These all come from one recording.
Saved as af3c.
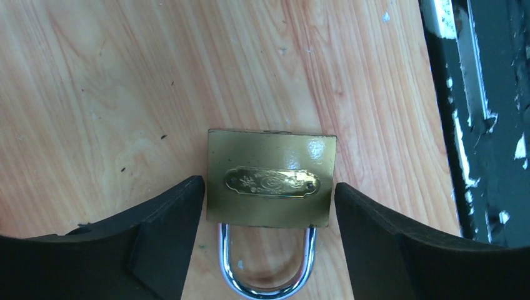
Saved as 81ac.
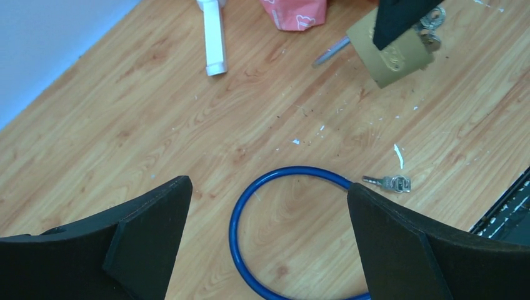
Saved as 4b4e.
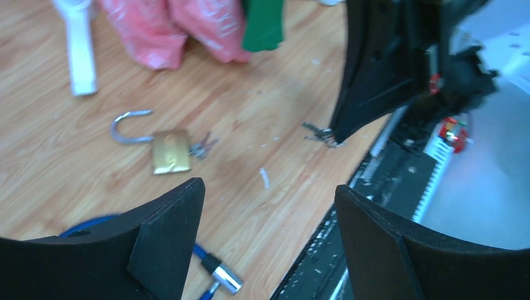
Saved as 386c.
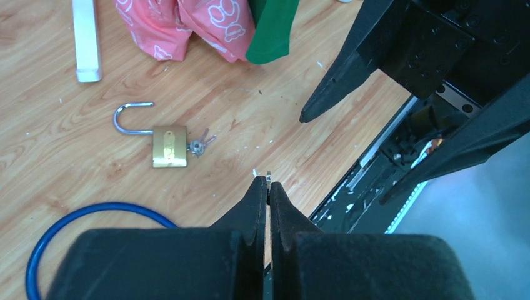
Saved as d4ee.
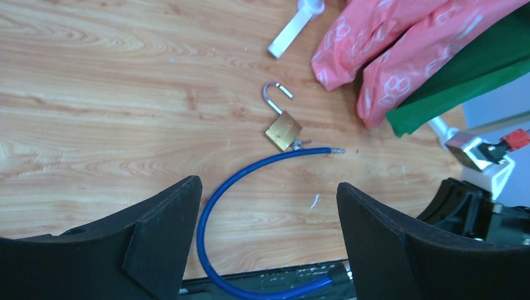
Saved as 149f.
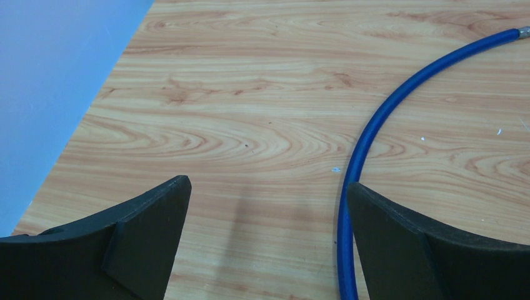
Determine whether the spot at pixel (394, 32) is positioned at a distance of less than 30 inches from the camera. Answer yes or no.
Yes
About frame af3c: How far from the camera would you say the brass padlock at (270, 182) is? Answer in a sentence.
It's about 5.5 inches away.
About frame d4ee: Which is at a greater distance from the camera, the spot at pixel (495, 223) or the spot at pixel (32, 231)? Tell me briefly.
The spot at pixel (32, 231), I'd say.
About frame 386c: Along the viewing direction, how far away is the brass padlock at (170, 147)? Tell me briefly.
16.4 inches or so.
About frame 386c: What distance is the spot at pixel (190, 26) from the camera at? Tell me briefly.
Maybe 14.2 inches.
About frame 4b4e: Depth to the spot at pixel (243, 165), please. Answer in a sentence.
It's roughly 16.8 inches from the lens.
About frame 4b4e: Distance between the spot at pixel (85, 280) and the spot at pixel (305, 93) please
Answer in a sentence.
It's about 18.7 inches.
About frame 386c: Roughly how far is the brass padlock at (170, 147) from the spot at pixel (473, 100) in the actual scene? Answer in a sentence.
That's roughly 14.8 inches.
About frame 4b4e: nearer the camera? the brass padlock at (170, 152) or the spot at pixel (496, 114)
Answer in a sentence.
The brass padlock at (170, 152) is nearer.
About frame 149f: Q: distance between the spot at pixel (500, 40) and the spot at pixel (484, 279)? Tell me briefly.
About 12.6 inches.
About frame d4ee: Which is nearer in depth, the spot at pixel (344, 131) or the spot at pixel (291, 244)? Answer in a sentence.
The nearer one is the spot at pixel (291, 244).
